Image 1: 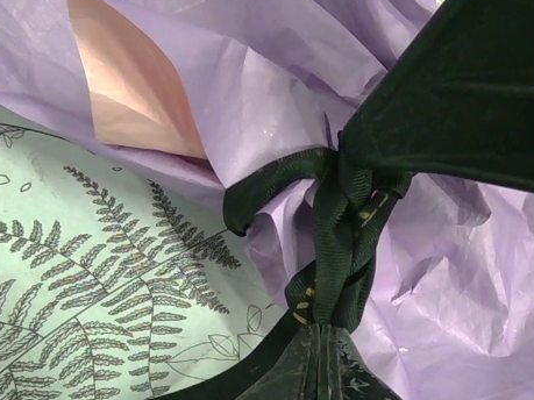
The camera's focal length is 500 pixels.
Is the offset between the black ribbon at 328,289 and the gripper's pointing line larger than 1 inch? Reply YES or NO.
NO.

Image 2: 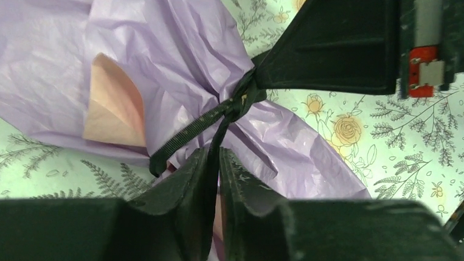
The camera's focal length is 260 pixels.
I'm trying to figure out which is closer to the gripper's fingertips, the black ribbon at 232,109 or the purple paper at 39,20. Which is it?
black ribbon

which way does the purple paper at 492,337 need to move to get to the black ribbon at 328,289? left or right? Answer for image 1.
left

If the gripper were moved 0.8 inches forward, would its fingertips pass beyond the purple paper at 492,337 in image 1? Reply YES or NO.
NO.

